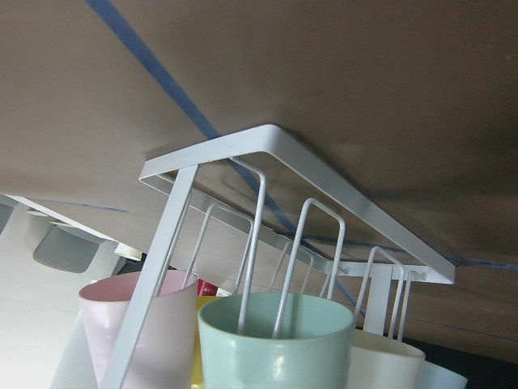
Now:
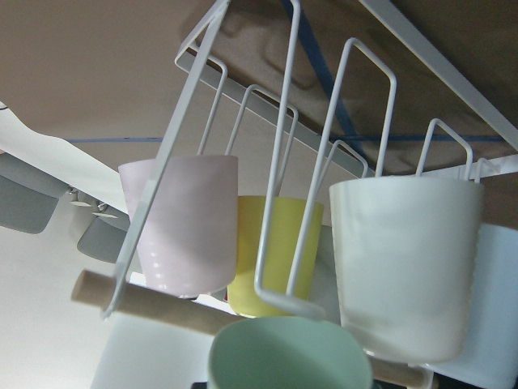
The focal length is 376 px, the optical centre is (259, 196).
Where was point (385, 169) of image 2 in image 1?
[328, 255]
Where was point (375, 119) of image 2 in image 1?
[315, 229]
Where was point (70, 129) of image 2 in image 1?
[27, 191]
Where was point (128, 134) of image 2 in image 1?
[86, 203]
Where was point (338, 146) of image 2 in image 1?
[285, 238]
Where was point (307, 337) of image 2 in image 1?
out of view
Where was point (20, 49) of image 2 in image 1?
out of view
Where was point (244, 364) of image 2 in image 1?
out of view
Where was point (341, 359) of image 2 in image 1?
out of view
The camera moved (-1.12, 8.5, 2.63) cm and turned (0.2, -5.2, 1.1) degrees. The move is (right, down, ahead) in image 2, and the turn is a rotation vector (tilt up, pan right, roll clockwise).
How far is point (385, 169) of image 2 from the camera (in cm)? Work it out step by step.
Same point in image 1: (328, 255)
Lens distortion: small
Corrected for the turn = (328, 255) rotated by (-0.2, 5.2, -1.1) degrees = (365, 256)
Parallax in y = 256 - 169 = 87 px
Pixels from centre = 256 - 196 = 60 px
Depth = (focal length · move down - pixels from centre · move ahead) / parallax = (376 · 8.5 - 60 · 2.63) / 87 = (3196 - 157.8) / 87 = 3038.2 / 87 = 34.9 cm
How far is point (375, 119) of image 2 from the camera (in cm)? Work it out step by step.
Same point in image 1: (315, 229)
Lens distortion: small
Corrected for the turn = (315, 229) rotated by (-0.2, 5.2, -1.1) degrees = (351, 229)
Parallax in y = 229 - 119 = 110 px
Pixels from centre = 229 - 196 = 33 px
Depth = (focal length · move down - pixels from centre · move ahead) / parallax = (376 · 8.5 - 33 · 2.63) / 110 = (3196 - 86.79) / 110 = 3109.21 / 110 = 28.3 cm
